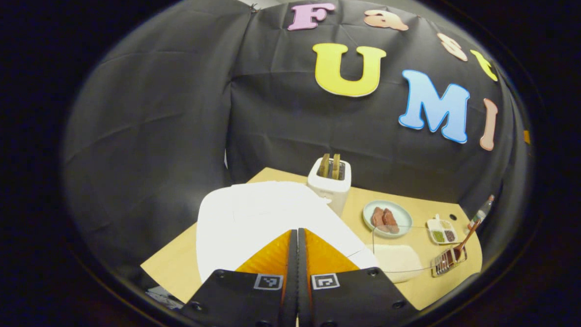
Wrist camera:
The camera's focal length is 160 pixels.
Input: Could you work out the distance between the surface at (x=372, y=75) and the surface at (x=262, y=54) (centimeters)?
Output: 57.7cm
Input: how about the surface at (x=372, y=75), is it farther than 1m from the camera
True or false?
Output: false
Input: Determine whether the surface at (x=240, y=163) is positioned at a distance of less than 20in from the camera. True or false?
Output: false
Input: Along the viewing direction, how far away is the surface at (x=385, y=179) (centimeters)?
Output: 66.4cm
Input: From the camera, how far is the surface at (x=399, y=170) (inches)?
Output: 24.0in
